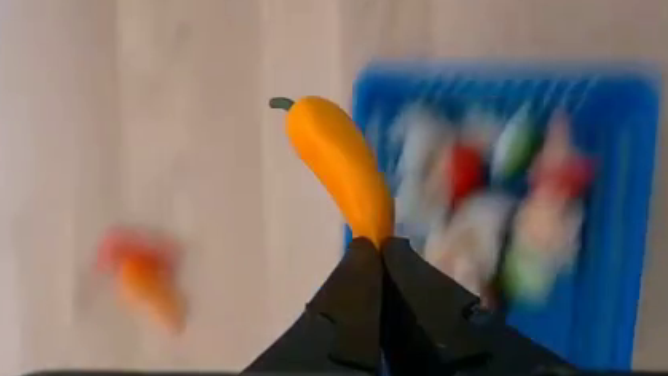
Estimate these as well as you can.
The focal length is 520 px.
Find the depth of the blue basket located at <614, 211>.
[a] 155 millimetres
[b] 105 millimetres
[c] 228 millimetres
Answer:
[c] 228 millimetres
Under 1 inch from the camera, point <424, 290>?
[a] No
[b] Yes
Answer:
[a] No
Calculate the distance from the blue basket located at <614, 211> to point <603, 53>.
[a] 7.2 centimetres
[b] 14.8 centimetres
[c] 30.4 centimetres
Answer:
[a] 7.2 centimetres
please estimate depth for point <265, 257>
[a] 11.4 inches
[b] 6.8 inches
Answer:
[a] 11.4 inches
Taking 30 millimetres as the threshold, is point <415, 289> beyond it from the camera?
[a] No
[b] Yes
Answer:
[b] Yes
